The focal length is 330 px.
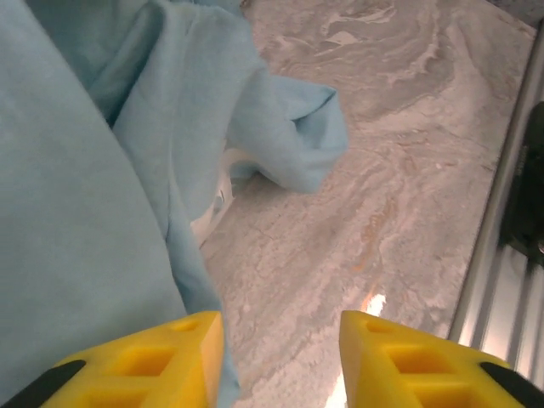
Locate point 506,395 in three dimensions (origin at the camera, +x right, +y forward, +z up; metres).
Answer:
(0.038, 0.054, -0.031)

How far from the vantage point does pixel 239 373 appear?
206mm

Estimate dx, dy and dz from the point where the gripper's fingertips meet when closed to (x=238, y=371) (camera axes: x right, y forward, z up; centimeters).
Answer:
(-2.5, 11.4, -6.9)

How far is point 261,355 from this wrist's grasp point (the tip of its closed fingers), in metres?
0.136

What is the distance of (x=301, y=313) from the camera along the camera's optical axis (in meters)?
0.229

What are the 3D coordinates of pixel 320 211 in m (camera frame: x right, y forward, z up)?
(0.035, 0.265, -0.005)

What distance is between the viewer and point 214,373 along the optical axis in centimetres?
8.5

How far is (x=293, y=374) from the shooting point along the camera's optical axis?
0.697ft

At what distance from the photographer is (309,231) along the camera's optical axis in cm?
25.6

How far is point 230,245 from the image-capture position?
23.9 centimetres

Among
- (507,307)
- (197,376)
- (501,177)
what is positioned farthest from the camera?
(501,177)

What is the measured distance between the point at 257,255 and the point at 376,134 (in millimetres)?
164

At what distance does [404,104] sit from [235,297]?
0.253 m

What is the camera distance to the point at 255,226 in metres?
0.248

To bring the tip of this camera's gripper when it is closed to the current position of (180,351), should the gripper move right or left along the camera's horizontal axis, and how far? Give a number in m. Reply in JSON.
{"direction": "left", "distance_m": 0.021}

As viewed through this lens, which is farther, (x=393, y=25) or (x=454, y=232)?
(x=393, y=25)

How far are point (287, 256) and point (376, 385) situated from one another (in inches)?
7.23

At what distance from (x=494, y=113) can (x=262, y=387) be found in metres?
0.359

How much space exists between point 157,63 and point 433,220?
0.265 m

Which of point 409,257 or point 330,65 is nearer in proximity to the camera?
point 409,257

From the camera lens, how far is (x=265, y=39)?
0.332m

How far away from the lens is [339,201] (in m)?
0.273

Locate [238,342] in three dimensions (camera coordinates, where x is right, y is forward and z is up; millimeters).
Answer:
(-24, 214, -88)

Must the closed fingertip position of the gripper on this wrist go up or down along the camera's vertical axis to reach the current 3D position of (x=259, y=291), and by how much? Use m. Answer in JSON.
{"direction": "down", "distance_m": 0.025}

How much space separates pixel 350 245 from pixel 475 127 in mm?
205

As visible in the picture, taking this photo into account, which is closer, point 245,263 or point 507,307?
point 245,263

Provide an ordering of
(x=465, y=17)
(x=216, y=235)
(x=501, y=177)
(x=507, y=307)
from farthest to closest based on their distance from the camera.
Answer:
(x=465, y=17), (x=501, y=177), (x=507, y=307), (x=216, y=235)
